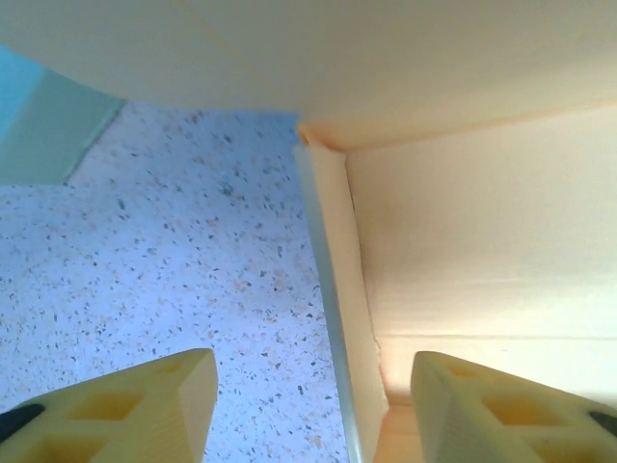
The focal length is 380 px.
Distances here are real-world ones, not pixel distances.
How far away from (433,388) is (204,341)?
129 millimetres

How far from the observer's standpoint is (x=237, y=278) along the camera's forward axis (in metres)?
0.167

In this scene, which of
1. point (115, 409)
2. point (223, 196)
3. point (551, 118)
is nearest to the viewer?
point (115, 409)

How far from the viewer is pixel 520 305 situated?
124 millimetres

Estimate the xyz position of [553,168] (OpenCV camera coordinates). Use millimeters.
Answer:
(75, -19, 114)

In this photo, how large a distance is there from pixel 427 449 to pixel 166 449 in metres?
0.055

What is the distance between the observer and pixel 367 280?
14.3 centimetres

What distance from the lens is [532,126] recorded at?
4.50 inches

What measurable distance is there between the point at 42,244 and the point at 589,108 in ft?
0.870

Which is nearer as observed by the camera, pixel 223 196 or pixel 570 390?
pixel 570 390

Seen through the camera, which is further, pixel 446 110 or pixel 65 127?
pixel 65 127

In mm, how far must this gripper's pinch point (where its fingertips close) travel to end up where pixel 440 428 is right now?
32

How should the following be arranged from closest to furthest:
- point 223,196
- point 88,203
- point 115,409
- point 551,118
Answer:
point 115,409 → point 551,118 → point 223,196 → point 88,203

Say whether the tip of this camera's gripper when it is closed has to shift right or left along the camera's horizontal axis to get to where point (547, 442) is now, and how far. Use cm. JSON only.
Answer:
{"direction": "right", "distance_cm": 3.5}

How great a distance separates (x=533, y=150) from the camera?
0.115m

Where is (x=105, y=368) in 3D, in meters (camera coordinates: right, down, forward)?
(-0.117, 0.079, 0.214)

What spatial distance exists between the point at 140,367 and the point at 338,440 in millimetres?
114

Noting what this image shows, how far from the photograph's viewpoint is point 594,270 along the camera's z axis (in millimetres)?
114

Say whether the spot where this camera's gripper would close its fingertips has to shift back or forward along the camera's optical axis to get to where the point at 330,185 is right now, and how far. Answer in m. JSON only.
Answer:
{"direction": "forward", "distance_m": 0.022}

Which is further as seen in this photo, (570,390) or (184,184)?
(184,184)

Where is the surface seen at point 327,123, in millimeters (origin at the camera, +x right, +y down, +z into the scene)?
(6, -32, 111)

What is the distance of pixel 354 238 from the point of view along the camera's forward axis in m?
0.135

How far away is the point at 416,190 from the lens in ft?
0.429

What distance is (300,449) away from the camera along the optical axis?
0.556 ft

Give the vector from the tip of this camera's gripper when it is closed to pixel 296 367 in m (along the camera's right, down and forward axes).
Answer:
(-0.006, 0.025, 0.070)

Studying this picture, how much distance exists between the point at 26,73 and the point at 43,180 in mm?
66

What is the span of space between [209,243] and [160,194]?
0.035m
